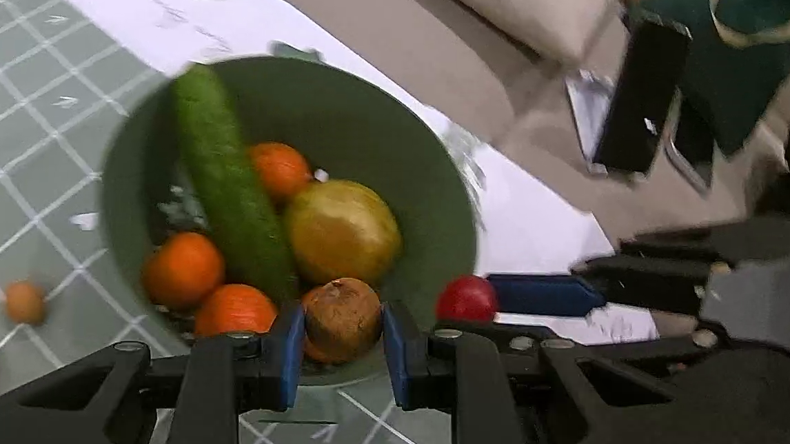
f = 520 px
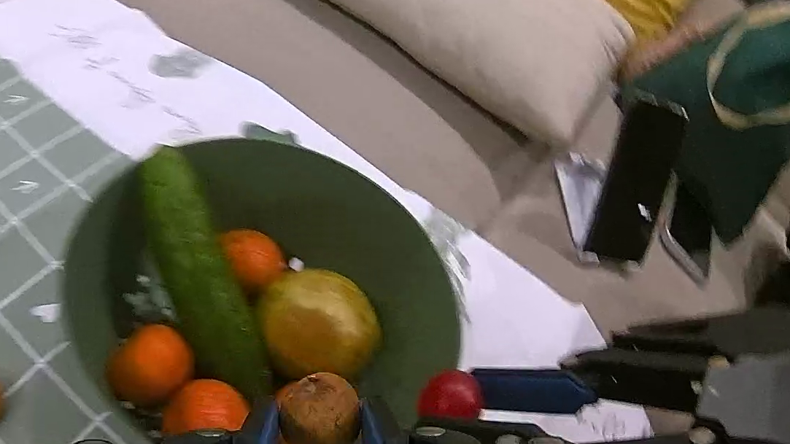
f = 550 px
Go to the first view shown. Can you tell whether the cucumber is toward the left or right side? left
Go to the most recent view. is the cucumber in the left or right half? left
